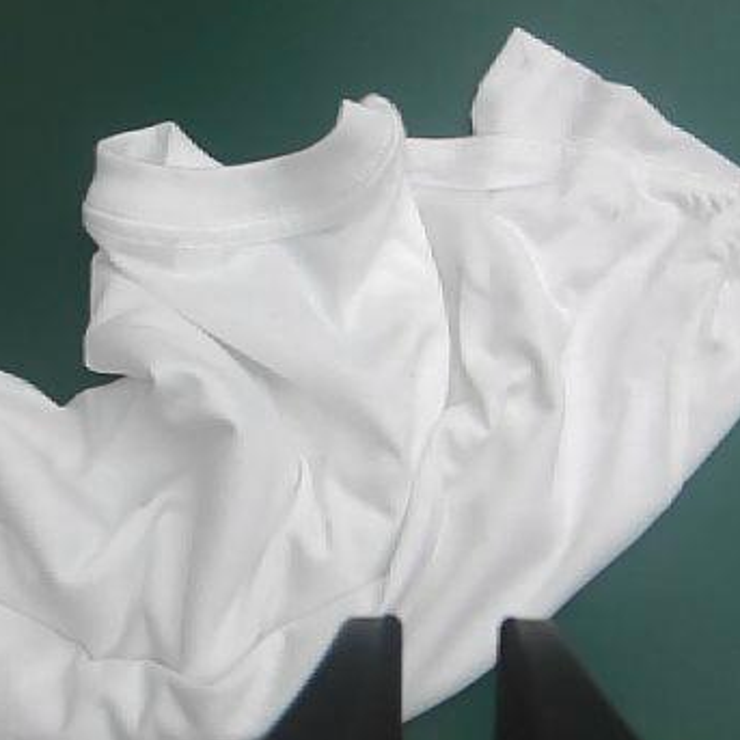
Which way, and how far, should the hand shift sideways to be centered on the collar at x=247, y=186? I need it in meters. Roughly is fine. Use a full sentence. I need to move sideways to line up with the collar at x=247, y=186, and the move is 0.07 m to the left.
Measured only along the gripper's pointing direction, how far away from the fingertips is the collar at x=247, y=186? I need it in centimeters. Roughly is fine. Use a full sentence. The approach depth from the fingertips to the collar at x=247, y=186 is about 27 cm.
